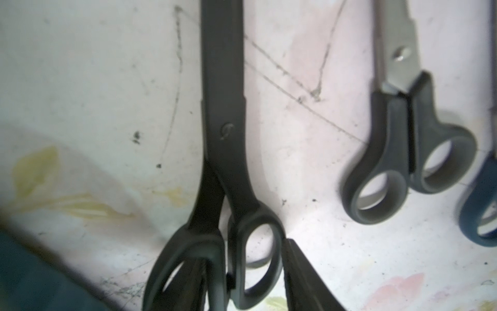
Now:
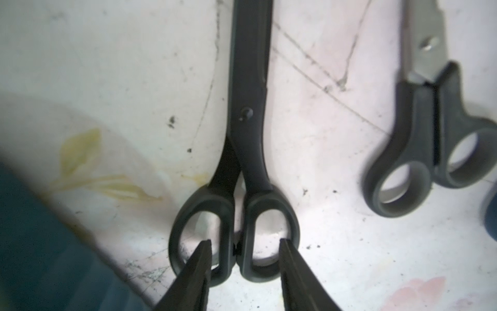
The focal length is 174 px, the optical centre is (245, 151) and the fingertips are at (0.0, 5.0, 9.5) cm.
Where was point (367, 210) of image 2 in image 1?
[346, 217]
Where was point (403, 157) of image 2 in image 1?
[379, 167]
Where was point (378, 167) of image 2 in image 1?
[355, 176]
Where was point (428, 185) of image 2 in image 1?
[405, 192]
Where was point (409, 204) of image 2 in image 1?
[387, 211]
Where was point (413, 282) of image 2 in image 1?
[394, 280]
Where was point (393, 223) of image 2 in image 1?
[372, 227]
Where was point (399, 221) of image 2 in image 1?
[378, 226]
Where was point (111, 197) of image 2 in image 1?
[77, 216]
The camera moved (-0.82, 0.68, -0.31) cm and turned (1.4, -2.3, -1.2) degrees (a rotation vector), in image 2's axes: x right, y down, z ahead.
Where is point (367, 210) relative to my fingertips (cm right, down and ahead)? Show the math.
In image 1: (346, 217)
Lens distortion: small
Without the rotation = (346, 217) rotated by (-1.4, 2.3, 1.2) degrees = (355, 226)
Shift in y = 226 - 210 = 16 px
Pixels from centre = 226 - 151 = 75 px
Depth = (focal length * move down - pixels from centre * move ahead) / shift = (174 * 0.68 - 75 * (-0.31)) / 16 = (118.32 - (-23.25)) / 16 = 141.57 / 16 = 8.8 cm
Right of the camera ≈ 6.2 cm
Down from the camera ≈ 2.8 cm
Offset = (right, down, depth) - fingertips = (6.2, 2.8, 8.8) - (0.0, 5.0, 9.5) = (6.2, -2.2, -0.7) cm
Would closing now pinch that exact spot? no
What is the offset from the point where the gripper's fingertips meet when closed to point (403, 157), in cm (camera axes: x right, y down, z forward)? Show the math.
In image 1: (379, 167)
Lens distortion: small, but non-square pixels can throw off triangulation
Depth by eye ≈ 7.7 cm
Right of the camera = (x - centre x) * depth / focal length = (403 - 245) * 7.7 / 174 = 7.0 cm
Down from the camera = (y - centre y) * depth / focal length = (157 - 151) * 7.7 / 174 = 0.3 cm
Offset = (right, down, depth) - fingertips = (7.0, 0.3, 7.7) - (0.0, 5.0, 9.5) = (7.0, -4.7, -1.8) cm
Would closing now pinch that exact spot? no
